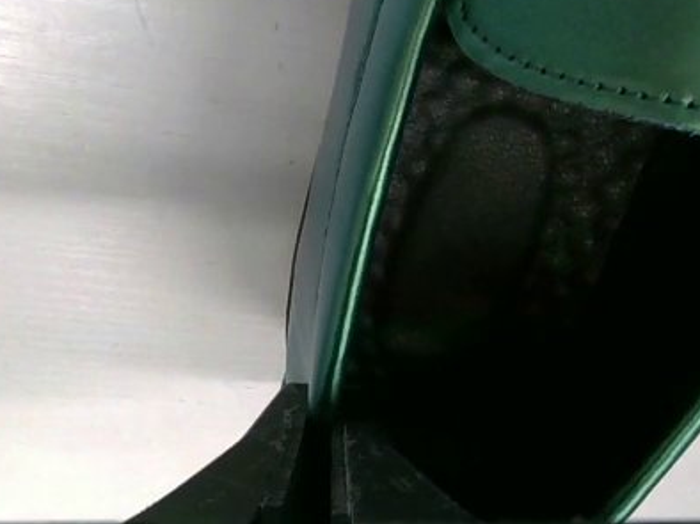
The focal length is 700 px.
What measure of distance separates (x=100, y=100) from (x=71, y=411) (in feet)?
0.334

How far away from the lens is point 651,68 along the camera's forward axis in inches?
3.65

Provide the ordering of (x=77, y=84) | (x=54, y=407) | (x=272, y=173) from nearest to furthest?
(x=77, y=84) → (x=272, y=173) → (x=54, y=407)

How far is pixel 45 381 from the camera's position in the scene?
0.688 feet

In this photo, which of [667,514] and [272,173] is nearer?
[272,173]

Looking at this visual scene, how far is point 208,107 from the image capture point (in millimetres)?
177

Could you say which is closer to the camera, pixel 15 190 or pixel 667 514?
pixel 15 190

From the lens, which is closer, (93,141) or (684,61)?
(684,61)

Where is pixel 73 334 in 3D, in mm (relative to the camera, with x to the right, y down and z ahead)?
(-82, 22, 204)

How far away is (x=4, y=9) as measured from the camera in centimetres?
15.8

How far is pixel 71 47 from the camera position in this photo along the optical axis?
16.5cm

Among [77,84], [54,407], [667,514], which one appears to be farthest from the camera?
[667,514]

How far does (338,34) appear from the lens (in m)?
0.174

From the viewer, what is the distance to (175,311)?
206 mm

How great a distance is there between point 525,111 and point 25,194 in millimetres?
126

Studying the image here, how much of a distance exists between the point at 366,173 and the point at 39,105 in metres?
0.103

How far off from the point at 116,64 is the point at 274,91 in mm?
38

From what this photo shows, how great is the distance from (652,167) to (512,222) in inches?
1.36

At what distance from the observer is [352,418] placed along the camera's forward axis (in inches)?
4.66

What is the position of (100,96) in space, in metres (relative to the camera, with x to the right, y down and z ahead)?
(-0.060, -0.040, 0.171)

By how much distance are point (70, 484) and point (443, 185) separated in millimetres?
164

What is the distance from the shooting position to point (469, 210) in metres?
0.174

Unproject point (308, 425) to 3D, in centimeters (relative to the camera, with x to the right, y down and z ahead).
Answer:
(-0.7, 2.9, 12.2)
